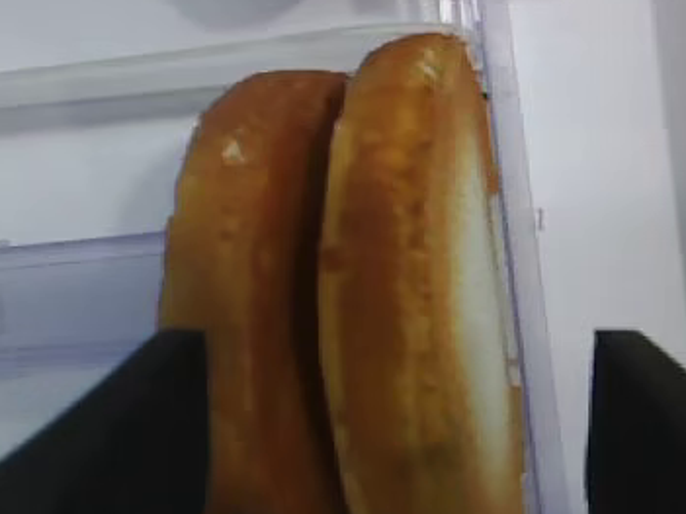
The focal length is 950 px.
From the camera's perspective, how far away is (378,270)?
13.1 cm

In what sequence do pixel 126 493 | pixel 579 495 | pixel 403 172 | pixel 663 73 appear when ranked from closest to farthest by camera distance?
pixel 126 493 → pixel 403 172 → pixel 663 73 → pixel 579 495

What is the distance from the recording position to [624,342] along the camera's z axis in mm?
111

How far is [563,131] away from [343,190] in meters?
0.10

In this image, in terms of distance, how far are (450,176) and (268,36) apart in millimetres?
109

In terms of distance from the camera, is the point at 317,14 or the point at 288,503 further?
the point at 317,14

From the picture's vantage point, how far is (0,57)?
10.34 inches

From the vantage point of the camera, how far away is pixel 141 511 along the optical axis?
98 millimetres

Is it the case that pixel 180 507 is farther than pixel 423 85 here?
No

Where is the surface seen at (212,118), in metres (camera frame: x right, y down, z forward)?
(-0.021, -0.022, 0.151)

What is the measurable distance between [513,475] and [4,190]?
0.535 ft

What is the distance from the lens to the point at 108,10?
250 mm

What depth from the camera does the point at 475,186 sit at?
0.17 m

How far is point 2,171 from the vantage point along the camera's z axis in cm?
26.8

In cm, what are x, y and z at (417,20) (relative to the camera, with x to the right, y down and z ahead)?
(1.8, -5.6, 22.4)

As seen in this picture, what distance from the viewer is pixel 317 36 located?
0.23 m

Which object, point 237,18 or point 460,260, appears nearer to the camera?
point 460,260

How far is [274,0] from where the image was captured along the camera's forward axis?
235mm

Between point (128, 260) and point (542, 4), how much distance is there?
0.416 feet

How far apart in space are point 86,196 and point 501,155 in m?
0.11

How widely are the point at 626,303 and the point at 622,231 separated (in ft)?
0.06

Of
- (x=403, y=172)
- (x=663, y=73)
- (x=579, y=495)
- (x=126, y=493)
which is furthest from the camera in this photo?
(x=579, y=495)

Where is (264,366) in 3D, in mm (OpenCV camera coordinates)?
(-11, 15, 138)
